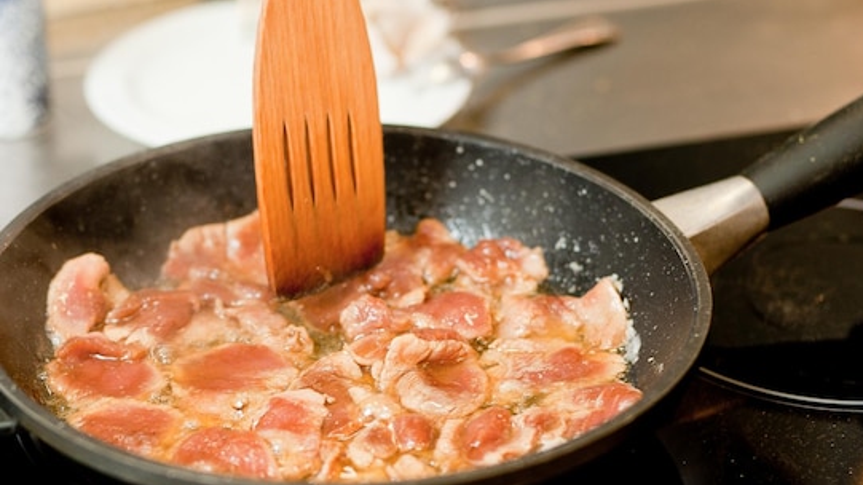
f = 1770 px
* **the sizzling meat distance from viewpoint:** 73.4 centimeters
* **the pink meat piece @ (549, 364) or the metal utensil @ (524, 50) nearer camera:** The pink meat piece
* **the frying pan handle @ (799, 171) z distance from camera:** 76.3 centimeters
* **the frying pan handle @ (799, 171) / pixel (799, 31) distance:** 34.7 centimeters
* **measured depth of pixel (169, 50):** 101.2 centimeters
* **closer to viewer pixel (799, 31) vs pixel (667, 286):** Pixel (667, 286)
